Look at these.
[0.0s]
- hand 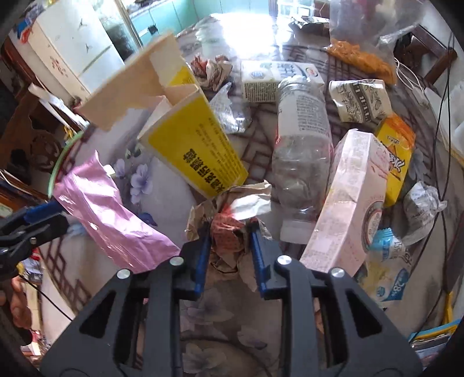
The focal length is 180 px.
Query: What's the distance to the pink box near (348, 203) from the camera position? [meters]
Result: approx. 0.099m
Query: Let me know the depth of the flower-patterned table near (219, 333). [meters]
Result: approx. 0.132m
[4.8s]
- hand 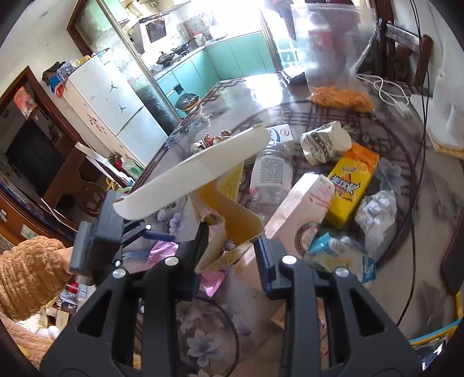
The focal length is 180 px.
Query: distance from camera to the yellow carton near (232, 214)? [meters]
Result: approx. 0.101m
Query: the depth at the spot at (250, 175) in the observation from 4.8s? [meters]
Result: approx. 0.333m
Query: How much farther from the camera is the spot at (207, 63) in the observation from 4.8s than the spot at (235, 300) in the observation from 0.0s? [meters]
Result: 2.218m
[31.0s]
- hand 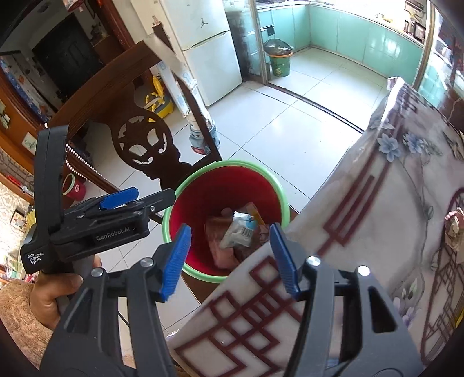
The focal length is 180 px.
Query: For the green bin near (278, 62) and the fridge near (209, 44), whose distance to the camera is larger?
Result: the green bin
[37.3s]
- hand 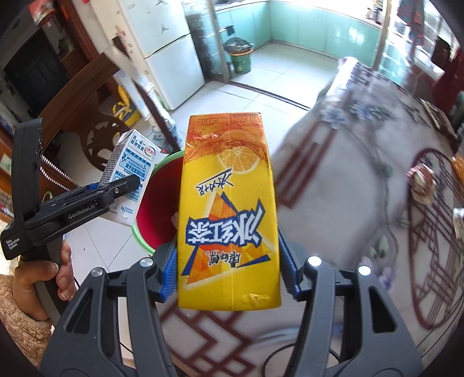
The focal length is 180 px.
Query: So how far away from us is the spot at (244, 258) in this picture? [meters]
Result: approx. 0.086m
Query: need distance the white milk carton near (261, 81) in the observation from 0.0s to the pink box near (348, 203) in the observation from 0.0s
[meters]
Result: approx. 0.171m
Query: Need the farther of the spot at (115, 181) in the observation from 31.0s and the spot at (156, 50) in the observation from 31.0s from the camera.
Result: the spot at (115, 181) in the observation from 31.0s
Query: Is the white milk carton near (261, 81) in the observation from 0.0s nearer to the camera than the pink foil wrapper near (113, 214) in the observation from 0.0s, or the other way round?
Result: the pink foil wrapper
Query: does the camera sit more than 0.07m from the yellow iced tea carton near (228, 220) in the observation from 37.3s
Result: yes
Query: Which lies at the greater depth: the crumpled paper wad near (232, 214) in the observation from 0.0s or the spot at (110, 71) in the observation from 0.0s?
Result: the spot at (110, 71) in the observation from 0.0s
